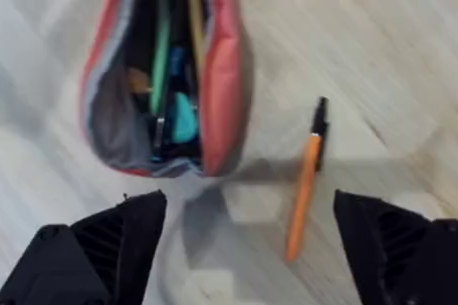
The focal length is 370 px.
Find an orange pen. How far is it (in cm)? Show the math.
Position in the image: (303, 183)
Opposite edges: (290, 259), (325, 98)
Size in the image = sqrt((325 - 290)^2 + (259 - 98)^2) = 165 px
Real size ≈ 14.4 cm
Distance = focal length * real size / size in the image = 370 * 14.4 / 165 = 32.3 cm
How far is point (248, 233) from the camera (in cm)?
33.2
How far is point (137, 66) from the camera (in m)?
0.30
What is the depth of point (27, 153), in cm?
34.6
